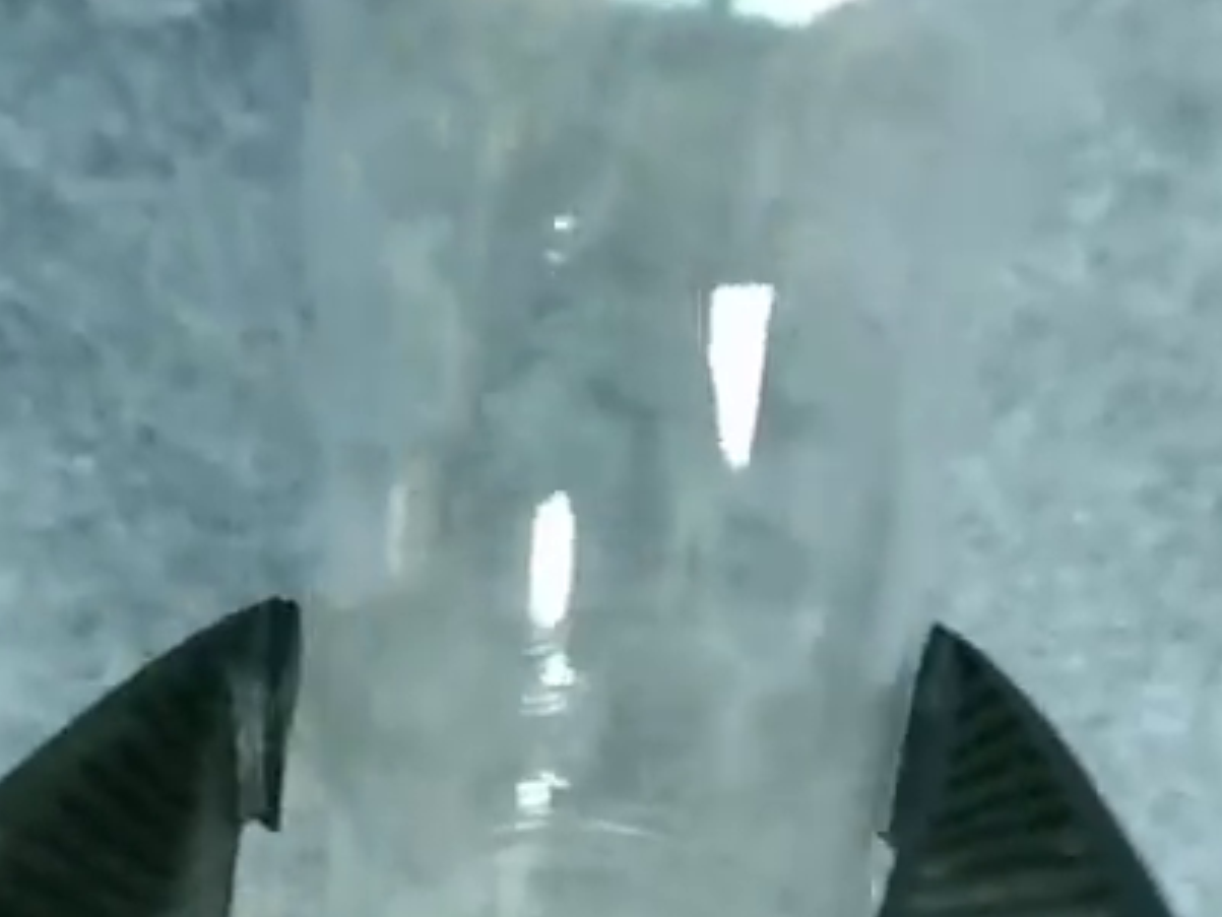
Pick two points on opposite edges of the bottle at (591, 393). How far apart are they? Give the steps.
Physical size ≈ 5.2 cm
Endpoints: (314, 389), (951, 399)
Size in the image = √((951 - 314)² + (399 - 389)²) = 637 px
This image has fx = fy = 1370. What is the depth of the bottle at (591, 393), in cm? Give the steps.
Depth = focal length · physical size / size in the image = 1370 · 5.2 / 637 = 11.2 cm
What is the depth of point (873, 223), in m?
0.107
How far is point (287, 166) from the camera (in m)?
0.106
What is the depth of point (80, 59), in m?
0.104
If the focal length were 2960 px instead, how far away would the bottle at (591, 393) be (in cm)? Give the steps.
Depth = focal length · physical size / size in the image = 2960 · 5.2 / 637 = 24.2 cm
